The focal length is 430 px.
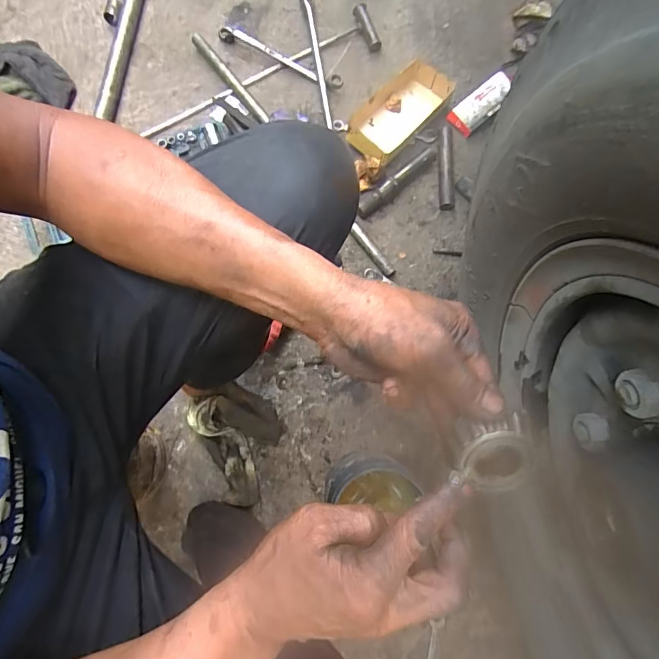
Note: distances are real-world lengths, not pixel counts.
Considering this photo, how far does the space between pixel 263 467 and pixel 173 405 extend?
0.181 m

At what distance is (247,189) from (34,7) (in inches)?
34.39

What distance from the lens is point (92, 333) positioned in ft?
1.153

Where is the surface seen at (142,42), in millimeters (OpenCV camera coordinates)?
(-356, -549, 827)

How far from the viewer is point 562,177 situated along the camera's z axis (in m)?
0.279

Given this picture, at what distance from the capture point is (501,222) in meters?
0.384

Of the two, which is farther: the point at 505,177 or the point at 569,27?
the point at 505,177

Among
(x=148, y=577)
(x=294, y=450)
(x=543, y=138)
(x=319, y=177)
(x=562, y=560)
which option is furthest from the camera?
(x=294, y=450)

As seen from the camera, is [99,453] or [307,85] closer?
[99,453]

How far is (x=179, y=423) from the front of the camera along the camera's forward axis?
711 mm

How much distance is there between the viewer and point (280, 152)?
0.322 meters

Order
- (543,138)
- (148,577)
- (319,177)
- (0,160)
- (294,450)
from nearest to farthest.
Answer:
(0,160)
(543,138)
(319,177)
(148,577)
(294,450)

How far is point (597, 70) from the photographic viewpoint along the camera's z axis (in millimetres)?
229

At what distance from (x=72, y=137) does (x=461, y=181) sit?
669 millimetres

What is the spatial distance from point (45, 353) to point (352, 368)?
0.869 ft

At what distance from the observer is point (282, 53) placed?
816 mm

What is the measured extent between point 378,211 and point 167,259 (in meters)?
0.548

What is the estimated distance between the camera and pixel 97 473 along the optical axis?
1.275ft

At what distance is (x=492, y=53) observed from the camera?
0.846m

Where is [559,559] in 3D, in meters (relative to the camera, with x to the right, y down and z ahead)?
(0.247, 0.247, 0.466)

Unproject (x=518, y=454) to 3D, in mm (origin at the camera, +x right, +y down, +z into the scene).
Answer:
(228, 150, 521)

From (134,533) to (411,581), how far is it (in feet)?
0.914

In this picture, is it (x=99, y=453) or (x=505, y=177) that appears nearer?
(x=505, y=177)
